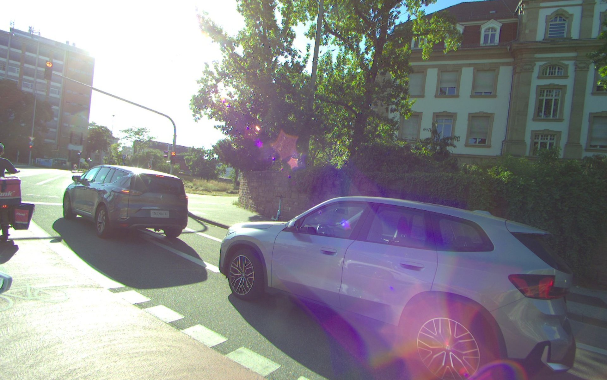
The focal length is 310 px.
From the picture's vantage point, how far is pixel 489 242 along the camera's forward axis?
9.33ft

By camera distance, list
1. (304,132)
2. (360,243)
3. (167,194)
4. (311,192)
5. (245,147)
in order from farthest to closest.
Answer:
(245,147), (304,132), (311,192), (167,194), (360,243)

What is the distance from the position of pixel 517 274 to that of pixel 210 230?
379 inches

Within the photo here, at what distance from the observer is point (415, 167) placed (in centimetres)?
1076

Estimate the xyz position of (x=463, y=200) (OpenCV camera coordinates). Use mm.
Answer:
(4680, 63, 9199)

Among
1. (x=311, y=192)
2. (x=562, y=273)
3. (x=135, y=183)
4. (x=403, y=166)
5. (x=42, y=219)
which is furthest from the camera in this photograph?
(x=311, y=192)

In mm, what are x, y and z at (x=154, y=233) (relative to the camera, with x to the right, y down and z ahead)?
(-4234, 941, 8769)

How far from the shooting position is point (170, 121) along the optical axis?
1989 cm

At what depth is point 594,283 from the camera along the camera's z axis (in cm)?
761

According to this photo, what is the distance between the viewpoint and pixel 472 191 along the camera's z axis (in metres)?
9.09

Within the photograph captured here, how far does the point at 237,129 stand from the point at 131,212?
1210 cm

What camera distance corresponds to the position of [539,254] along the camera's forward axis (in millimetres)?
2678

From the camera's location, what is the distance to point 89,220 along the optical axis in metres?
7.79

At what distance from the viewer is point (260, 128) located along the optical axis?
2000cm

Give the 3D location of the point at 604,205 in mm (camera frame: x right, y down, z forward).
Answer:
(7078, 161, 7375)

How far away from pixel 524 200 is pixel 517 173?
3.04 feet

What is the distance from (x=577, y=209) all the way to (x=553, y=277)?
6.78 metres

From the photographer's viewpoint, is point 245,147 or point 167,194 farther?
point 245,147

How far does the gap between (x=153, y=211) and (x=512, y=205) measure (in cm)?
917

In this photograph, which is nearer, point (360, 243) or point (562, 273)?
point (562, 273)

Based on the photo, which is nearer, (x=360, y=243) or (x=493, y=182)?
(x=360, y=243)

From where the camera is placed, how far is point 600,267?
25.0ft

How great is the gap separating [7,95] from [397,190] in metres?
105
